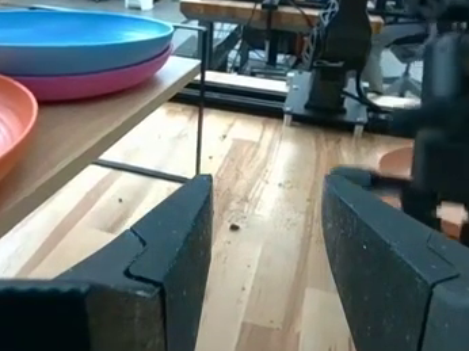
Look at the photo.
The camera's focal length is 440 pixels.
Input: If the camera pans steadily, which direction, right or left, keeps the pink plate located at (77, 87) in view the longest?
(A) left
(B) right
Output: A
Input: To push the blue plate located at (15, 52) off the farther of the photo's left and right edges, which side of it do I poke, left or right?
(A) right
(B) left
Output: B
